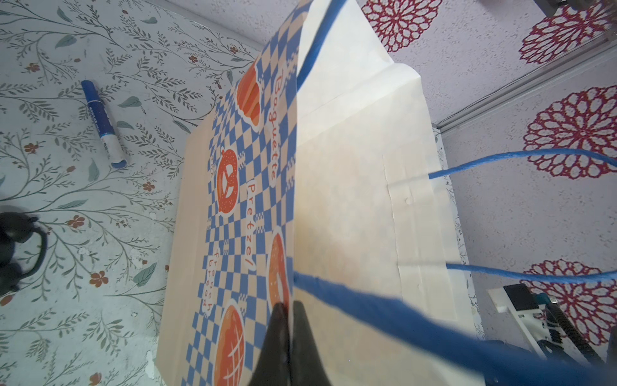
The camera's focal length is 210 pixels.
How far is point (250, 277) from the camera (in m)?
0.127
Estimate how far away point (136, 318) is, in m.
0.283
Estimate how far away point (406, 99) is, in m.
0.248
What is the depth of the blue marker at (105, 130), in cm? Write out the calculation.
True size ≈ 13.6 cm
Edges: (84, 80), (121, 168)
Size in pixels = √((121 - 84)² + (168 - 80)²) = 95 px
Distance = focal length · true size / size in pixels = 210 · 13.6 / 95 = 30.1 cm
